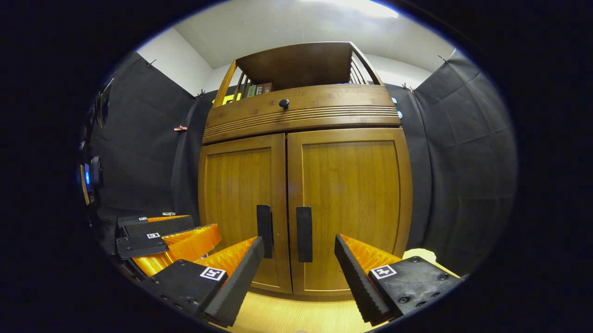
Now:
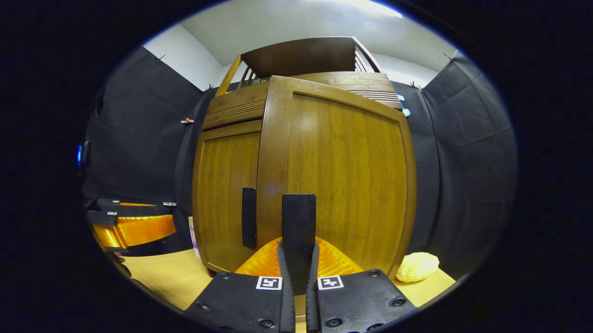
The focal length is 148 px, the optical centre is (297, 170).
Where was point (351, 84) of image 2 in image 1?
[354, 98]
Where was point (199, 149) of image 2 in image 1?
[202, 164]
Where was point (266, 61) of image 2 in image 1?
[261, 66]
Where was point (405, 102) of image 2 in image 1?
[397, 104]
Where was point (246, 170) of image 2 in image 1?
[256, 186]
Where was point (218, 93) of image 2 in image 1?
[216, 103]
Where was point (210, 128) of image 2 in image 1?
[211, 142]
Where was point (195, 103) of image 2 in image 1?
[188, 110]
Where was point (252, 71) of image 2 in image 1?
[247, 77]
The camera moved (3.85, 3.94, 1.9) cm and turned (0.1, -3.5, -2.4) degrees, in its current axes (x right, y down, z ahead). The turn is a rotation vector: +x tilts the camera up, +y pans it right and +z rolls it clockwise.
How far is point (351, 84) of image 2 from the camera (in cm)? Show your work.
In image 1: (354, 98)
Lens distortion: too large to triangulate
Estimated depth: about 28.8 cm
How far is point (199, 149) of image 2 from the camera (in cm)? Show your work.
In image 1: (202, 164)
Lens distortion: too large to triangulate
Estimated depth: about 37.3 cm
